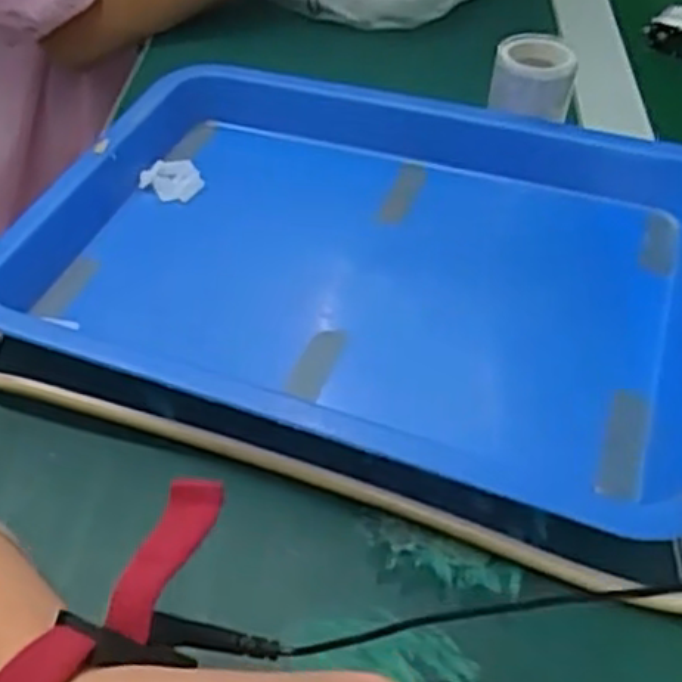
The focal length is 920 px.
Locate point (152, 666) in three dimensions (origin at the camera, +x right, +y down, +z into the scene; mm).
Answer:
(-43, 74, 210)

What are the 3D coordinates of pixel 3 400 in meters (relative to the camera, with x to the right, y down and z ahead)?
(-0.153, 0.027, 0.401)

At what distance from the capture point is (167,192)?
20.57 inches

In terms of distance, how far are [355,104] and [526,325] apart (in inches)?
6.97

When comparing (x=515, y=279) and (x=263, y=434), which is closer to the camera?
(x=263, y=434)

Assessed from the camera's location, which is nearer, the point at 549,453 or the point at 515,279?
the point at 549,453

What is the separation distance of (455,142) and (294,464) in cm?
24.6

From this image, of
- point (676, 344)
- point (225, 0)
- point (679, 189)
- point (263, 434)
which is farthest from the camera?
point (225, 0)

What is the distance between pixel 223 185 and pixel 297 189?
44 mm

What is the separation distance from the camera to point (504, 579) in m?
0.362

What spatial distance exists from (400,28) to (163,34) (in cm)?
17.8

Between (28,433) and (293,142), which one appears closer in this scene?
(28,433)

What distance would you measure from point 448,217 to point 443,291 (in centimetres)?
6.3

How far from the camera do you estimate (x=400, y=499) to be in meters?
0.374

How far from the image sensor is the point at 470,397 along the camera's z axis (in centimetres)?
42.0

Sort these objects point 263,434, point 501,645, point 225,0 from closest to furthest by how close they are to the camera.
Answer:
point 501,645
point 263,434
point 225,0

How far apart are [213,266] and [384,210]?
0.100 metres

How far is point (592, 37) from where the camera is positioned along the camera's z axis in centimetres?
83.5

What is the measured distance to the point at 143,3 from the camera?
67.1cm

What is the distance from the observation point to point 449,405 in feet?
1.358

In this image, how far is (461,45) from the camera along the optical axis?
2.261ft

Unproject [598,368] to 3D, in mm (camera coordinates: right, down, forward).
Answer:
(114, 11, 447)

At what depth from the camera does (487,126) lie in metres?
0.537
